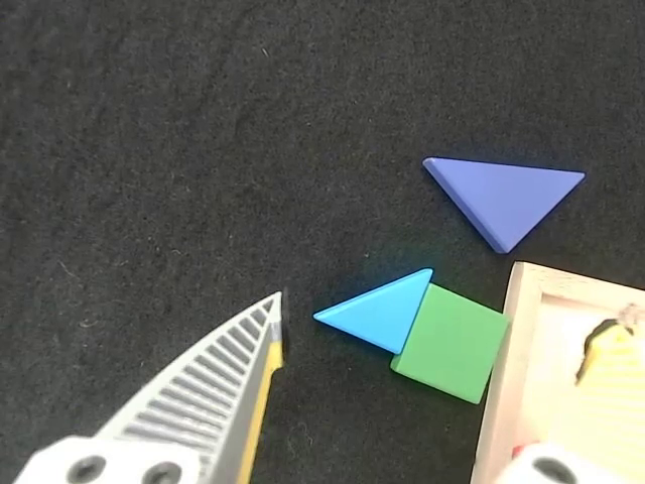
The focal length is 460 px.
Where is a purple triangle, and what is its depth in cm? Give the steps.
Position in the image: (504, 197)
Endpoints: (495, 251), (504, 164)
Size in pixels = sqrt((504 - 495)**2 + (251 - 164)**2) = 87 px
Real size ~ 3.3 cm
Distance from the camera = focal length * real size / size in pixels = 460 * 3.3 / 87 = 17.4 cm
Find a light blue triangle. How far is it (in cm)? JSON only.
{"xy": [378, 308], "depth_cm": 16.4}
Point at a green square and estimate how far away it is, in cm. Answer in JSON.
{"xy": [453, 342], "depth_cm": 16.7}
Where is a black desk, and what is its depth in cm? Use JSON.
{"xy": [152, 121], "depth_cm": 16.3}
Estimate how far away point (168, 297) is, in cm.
16.2
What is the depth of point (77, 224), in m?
0.158
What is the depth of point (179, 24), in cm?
16.6
